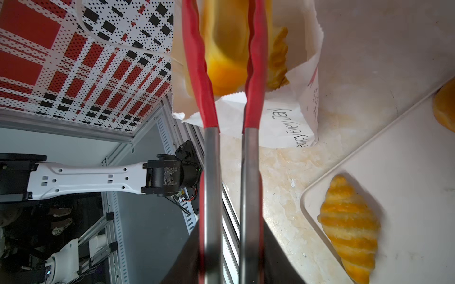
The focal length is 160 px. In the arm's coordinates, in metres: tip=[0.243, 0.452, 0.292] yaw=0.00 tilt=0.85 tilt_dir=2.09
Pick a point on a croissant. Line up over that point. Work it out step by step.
Croissant: pixel (351, 226)
Going straight down, the gripper lands at: (296, 197)
Offset right in the image ≈ 0.082 m
Offset up in the image ≈ -0.032 m
Image right, in the arm's axes = (cos(yaw), sin(yaw)) = (cos(0.00), sin(0.00)) = (1.000, 0.000)
Image up, in the arm's axes = (-sin(yaw), cos(yaw)) = (0.000, 1.000)
Move = offset right × image right + offset up × image up = 0.082 × (1.000, 0.000) + (-0.032) × (0.000, 1.000) = (0.082, -0.032) m
Target = tip + move = (0.243, 0.452) + (0.082, -0.032) = (0.325, 0.420) m
Distance to move = √(0.082² + (-0.032)²) = 0.088 m
Already lined up (within 0.02 m)? 0.088 ≥ 0.02, so no
